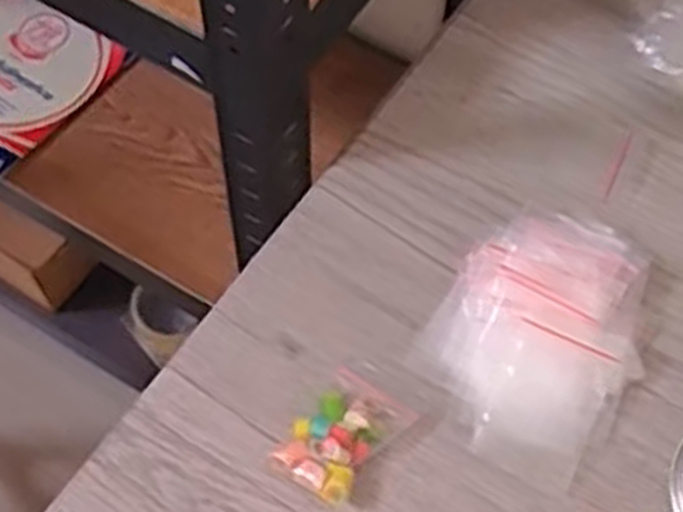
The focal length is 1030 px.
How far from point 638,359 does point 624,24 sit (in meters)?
0.226

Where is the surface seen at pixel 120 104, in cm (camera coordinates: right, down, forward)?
(-20.7, -14.2, 96.2)

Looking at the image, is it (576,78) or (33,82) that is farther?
(33,82)

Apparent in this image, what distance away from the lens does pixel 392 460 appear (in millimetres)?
508

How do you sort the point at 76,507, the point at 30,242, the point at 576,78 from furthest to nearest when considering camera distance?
the point at 30,242 → the point at 576,78 → the point at 76,507

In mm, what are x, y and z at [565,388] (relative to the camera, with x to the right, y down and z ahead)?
(111, 66, 514)

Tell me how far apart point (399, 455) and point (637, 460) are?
0.118 m

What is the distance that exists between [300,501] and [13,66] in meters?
0.630

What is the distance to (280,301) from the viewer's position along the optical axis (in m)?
0.548

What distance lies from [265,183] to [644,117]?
0.749ft

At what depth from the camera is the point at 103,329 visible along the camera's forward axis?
1310 millimetres

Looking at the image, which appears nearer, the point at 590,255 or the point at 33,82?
the point at 590,255

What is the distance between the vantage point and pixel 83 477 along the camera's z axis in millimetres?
502

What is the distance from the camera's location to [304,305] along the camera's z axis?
1.793 ft

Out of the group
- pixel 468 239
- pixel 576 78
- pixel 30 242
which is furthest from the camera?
pixel 30 242

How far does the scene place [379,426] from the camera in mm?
509

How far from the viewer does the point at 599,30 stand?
2.094 feet

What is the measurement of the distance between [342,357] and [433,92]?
18.2cm

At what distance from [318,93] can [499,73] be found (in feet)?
1.180

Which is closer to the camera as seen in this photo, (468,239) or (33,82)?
(468,239)

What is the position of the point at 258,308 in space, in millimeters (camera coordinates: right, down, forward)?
(-44, 28, 547)

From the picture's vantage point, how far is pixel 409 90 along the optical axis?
0.619 m

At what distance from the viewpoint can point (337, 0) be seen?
546mm
